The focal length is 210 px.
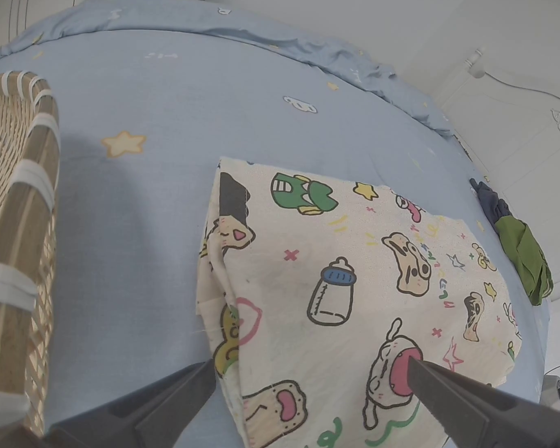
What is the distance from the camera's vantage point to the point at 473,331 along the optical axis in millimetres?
111

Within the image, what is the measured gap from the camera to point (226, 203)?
124 mm

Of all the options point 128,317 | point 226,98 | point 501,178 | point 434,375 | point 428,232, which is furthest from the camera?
point 501,178

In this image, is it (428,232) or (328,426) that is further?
(428,232)

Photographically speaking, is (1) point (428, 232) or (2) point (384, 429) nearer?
(2) point (384, 429)

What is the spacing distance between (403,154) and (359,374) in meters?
0.388

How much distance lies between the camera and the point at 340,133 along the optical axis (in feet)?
0.928

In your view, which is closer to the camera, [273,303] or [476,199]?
[273,303]

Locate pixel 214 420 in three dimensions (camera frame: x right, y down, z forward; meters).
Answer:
(-0.035, 0.089, 0.072)

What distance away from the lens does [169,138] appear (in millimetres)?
165

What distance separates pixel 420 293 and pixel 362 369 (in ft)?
0.225

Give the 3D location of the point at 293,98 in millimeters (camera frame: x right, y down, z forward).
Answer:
(15, -188, 298)

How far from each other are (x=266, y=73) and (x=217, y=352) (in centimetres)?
39.6

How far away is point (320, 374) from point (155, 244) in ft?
0.368

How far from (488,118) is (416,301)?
140.8 centimetres

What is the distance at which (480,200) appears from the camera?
484 millimetres

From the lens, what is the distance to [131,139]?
0.500 ft

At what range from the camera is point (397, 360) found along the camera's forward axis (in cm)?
8.8

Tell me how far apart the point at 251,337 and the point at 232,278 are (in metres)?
0.029

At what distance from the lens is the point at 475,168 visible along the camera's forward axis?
0.797 metres

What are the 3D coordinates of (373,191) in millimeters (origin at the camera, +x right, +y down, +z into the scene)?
(80, -30, 173)

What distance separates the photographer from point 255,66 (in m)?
0.334

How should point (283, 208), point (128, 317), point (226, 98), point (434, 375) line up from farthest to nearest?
point (226, 98) > point (283, 208) > point (128, 317) > point (434, 375)
